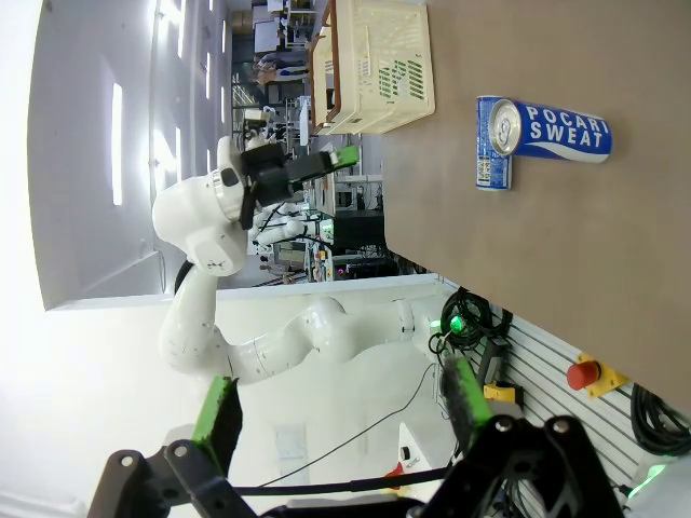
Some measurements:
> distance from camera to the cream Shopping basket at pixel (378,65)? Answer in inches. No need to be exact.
27 in
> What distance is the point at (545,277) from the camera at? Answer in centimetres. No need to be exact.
46 cm
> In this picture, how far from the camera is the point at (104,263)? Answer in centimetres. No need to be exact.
261 cm
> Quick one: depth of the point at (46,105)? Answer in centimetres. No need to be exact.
172 cm
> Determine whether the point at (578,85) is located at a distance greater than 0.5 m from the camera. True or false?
false
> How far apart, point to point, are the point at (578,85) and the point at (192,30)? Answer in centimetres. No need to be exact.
607 cm
